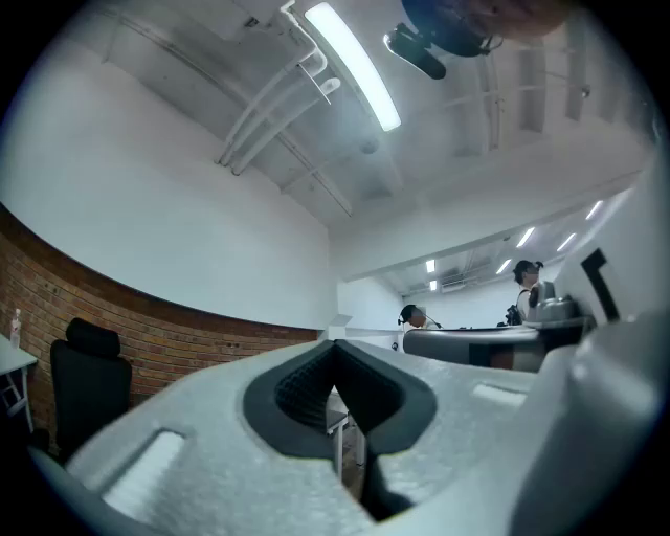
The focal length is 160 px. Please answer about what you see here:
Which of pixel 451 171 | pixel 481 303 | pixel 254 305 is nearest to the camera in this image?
pixel 254 305

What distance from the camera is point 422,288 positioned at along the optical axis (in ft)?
19.70

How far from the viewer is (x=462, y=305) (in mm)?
5361

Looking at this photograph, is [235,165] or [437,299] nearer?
[235,165]

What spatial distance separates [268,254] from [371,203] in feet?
5.83

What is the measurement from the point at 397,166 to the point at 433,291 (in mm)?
5969

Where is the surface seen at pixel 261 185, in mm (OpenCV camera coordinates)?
(-900, -973, 1681)

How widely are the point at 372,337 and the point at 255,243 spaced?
317.9cm

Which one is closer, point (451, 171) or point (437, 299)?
point (451, 171)

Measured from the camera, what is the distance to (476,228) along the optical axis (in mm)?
1484

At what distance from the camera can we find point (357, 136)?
1529 mm

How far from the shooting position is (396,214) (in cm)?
213.4

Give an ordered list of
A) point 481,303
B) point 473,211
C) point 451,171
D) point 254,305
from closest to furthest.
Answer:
point 254,305 → point 473,211 → point 451,171 → point 481,303

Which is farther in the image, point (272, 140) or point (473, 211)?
point (473, 211)

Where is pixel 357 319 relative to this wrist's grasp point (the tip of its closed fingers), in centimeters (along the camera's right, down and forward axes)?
(40.4, 96.7, 278.3)

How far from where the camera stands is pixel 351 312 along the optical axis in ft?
7.46

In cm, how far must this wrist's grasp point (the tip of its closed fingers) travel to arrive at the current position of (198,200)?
161.1

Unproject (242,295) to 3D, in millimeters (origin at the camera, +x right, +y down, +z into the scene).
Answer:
(-808, 256, 1238)

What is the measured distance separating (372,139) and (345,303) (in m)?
2.00

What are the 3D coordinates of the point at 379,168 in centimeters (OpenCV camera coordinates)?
(59.7, -134.7, 191.5)

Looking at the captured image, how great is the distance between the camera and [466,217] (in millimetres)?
1582

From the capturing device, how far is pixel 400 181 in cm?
210.6

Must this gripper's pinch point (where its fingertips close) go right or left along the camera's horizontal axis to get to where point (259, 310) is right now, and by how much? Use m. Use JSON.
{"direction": "left", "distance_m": 0.713}

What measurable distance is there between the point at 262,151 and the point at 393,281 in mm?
5040

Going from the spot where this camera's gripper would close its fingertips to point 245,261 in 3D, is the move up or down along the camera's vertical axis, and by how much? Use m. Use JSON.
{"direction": "up", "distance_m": 0.100}

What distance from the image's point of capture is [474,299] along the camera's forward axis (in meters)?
5.13

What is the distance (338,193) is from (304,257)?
1103mm
